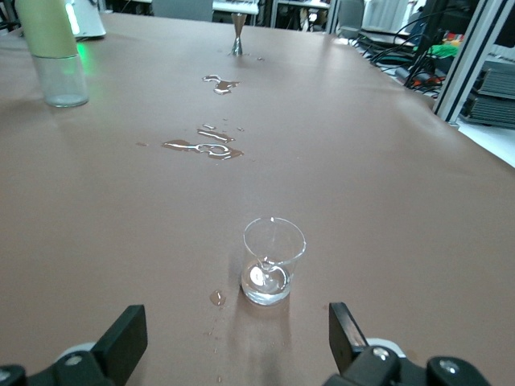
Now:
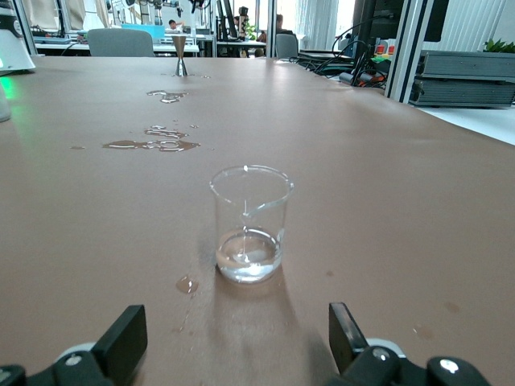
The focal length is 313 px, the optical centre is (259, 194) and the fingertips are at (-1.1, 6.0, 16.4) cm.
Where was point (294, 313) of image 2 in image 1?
[290, 335]
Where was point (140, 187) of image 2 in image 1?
[189, 197]
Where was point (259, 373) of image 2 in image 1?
[258, 377]
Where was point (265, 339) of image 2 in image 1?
[266, 352]
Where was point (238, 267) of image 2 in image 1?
[255, 291]
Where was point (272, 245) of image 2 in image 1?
[283, 279]
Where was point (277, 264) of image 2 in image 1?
[285, 294]
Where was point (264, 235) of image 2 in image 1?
[279, 269]
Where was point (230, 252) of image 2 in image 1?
[252, 277]
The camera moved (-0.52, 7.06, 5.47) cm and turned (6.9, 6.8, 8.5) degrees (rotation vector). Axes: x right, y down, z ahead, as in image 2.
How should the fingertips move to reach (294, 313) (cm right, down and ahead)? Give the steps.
In image 1: (290, 335)
Lens distortion: small
With the camera's turn undone = (290, 335) rotated by (-6.9, -6.8, -8.5) degrees = (278, 378)
Parallax in y = 378 − 313 = 65 px
Pixels from centre = 378 − 194 = 184 px
Depth = (focal length × move down − pixels from centre × move ahead) / parallax = (313 × 7.06 − 184 × 5.47) / 65 = (2209.78 − 1006.48) / 65 = 1203.3 / 65 = 18.5 cm
Right of the camera = (x − centre x) × depth / focal length = (294 − 259) × 18.5 / 313 = 2.1 cm
Down from the camera = (y − centre y) × depth / focal length = (313 − 194) × 18.5 / 313 = 7.0 cm
Offset = (right, down, depth) − fingertips = (2.1, 7.0, 18.5) − (-1.1, 6.0, 16.4) = (3.2, 1.0, 2.1) cm
If I closed now, would that point be between the fingertips? no
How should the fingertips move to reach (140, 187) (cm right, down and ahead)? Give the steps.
In image 1: (189, 197)
Lens distortion: small
With the camera's turn undone = (189, 197) rotated by (-6.9, -6.8, -8.5) degrees = (152, 249)
Parallax in y = 249 − 187 = 62 px
Pixels from centre = 249 − 194 = 55 px
Depth = (focal length × move down − pixels from centre × move ahead) / parallax = (313 × 7.06 − 55 × 5.47) / 62 = (2209.78 − 300.85) / 62 = 1908.93 / 62 = 30.8 cm
Right of the camera = (x − centre x) × depth / focal length = (140 − 259) × 30.8 / 313 = -11.7 cm
Down from the camera = (y − centre y) × depth / focal length = (187 − 194) × 30.8 / 313 = -0.7 cm
Offset = (right, down, depth) − fingertips = (-11.7, -0.7, 30.8) − (-1.1, 6.0, 16.4) = (-10.6, -6.7, 14.4) cm
If I closed now, would that point be between the fingertips? no
